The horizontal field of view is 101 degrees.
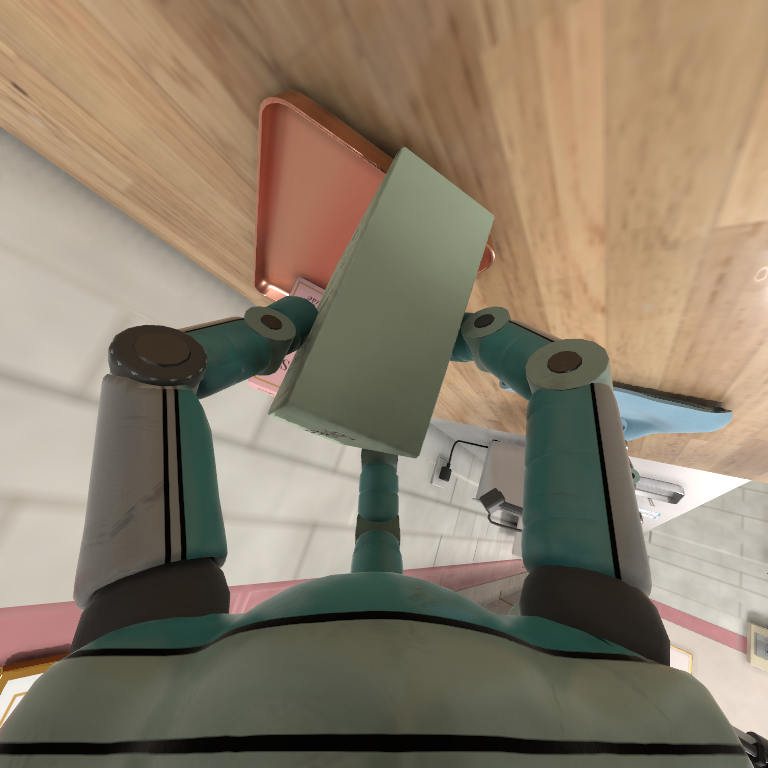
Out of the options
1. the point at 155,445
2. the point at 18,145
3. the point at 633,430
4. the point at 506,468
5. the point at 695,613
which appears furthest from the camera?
the point at 695,613

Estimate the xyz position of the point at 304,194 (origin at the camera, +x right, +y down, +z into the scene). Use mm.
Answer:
(-55, -131, 217)

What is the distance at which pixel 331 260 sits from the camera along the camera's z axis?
28.1 centimetres

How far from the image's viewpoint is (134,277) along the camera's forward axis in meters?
0.342

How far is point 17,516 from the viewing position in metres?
0.294

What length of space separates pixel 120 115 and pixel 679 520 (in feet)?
12.003

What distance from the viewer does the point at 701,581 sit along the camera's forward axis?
91.48 inches

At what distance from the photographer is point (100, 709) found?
0.099 feet

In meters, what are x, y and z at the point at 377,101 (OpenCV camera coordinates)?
(-0.003, -0.134, 0.149)

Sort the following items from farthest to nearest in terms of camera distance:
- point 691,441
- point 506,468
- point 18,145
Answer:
1. point 506,468
2. point 691,441
3. point 18,145

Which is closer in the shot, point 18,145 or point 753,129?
point 753,129

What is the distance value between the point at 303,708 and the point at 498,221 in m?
0.218

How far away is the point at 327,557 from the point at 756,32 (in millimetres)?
734

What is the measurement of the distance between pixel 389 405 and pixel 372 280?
0.117 feet

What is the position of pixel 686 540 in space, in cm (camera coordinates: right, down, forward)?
(236.2, 122.2, 244.7)

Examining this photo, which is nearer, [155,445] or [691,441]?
[155,445]

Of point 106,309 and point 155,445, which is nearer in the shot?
point 155,445

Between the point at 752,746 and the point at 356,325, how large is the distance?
43.2 cm

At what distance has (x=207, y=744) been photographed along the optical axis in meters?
0.022

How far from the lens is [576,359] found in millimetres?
73

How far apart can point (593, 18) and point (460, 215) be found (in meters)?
0.078

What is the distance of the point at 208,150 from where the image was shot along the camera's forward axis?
211mm

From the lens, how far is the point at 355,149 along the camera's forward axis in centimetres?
15.6
